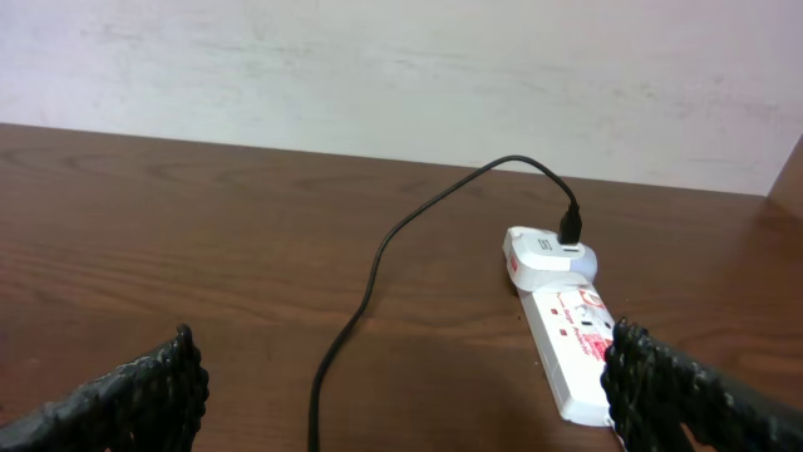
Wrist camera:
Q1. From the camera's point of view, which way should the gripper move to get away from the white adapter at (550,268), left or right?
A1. left

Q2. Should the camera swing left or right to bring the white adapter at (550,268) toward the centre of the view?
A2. right

